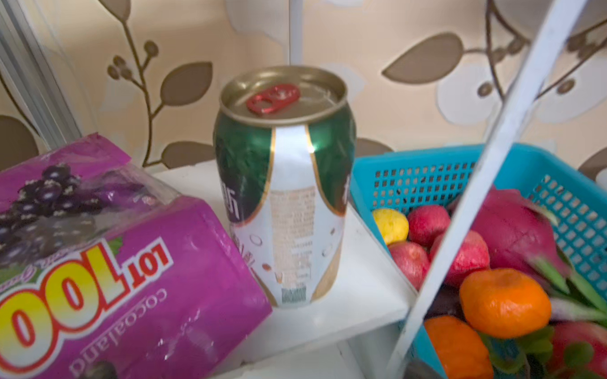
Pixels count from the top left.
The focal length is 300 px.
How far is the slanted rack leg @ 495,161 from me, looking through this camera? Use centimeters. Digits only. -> 13.0
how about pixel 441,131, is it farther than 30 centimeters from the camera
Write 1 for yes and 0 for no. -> 1
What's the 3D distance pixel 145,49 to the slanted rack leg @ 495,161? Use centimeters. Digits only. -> 37.8
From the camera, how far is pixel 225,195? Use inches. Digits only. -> 5.7
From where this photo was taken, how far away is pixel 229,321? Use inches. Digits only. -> 5.7
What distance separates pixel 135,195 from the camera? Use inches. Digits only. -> 6.3
